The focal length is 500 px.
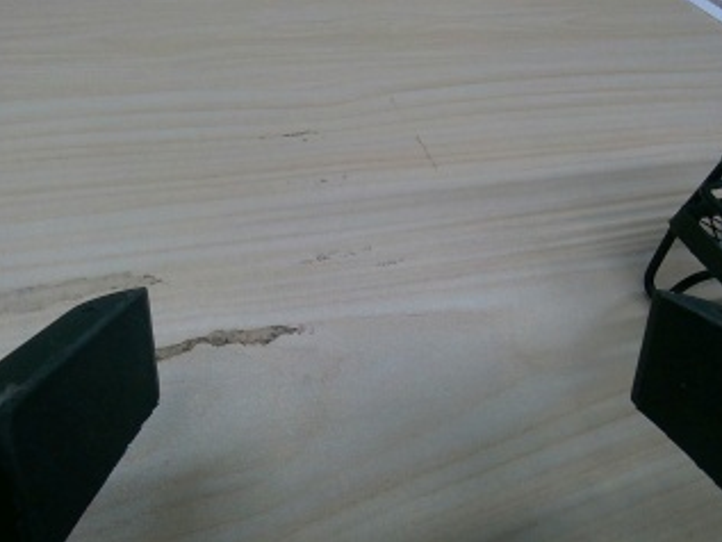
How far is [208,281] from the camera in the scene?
0.138m

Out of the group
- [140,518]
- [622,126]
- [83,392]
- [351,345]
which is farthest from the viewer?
[622,126]

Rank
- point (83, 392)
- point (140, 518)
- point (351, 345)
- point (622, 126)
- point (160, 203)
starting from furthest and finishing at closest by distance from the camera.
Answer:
point (622, 126)
point (160, 203)
point (351, 345)
point (140, 518)
point (83, 392)

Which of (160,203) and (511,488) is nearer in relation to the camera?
(511,488)

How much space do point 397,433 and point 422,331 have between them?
1.18 inches

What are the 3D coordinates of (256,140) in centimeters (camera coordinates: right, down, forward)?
(-3.8, -4.8, 17.9)

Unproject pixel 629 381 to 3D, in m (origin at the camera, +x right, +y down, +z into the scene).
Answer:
(0.072, 0.030, 0.133)

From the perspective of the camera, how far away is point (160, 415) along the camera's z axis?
11.3 cm

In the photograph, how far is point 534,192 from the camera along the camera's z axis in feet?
0.582

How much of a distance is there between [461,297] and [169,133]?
11.8cm

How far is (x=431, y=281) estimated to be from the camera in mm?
147

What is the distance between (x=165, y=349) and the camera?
0.405 ft

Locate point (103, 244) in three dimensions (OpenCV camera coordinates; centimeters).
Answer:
(-7.5, -0.8, 14.2)

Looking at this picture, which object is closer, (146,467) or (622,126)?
(146,467)

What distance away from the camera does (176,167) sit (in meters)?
0.166

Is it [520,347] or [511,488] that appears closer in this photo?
[511,488]

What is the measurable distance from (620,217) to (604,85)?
0.092m

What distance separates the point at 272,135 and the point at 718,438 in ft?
0.515

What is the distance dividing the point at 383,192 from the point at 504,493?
3.89 inches

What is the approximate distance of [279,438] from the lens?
0.113 m

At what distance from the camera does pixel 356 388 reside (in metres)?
0.123

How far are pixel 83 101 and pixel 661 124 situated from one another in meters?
0.237

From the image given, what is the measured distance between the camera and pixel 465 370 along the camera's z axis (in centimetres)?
13.0
